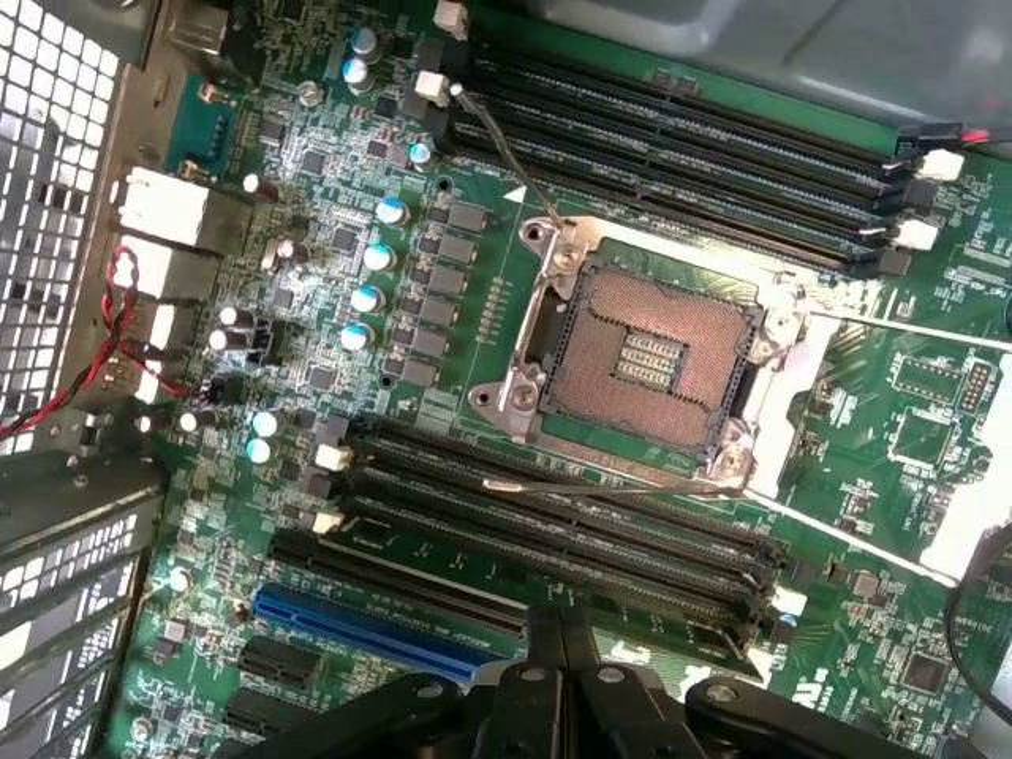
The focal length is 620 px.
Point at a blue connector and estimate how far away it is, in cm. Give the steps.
Pixel: (372, 623)
Edge pixels: (371, 653), (383, 617)
Span in pixels = √((383 - 371)² + (653 - 617)²) = 38 px
Actual span ≈ 1.2 cm
Distance from the camera = focal length × actual span / span in pixels = 620 × 1.2 / 38 = 19.6 cm
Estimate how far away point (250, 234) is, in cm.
20.6
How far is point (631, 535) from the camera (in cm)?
20.4
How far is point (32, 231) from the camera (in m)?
0.154
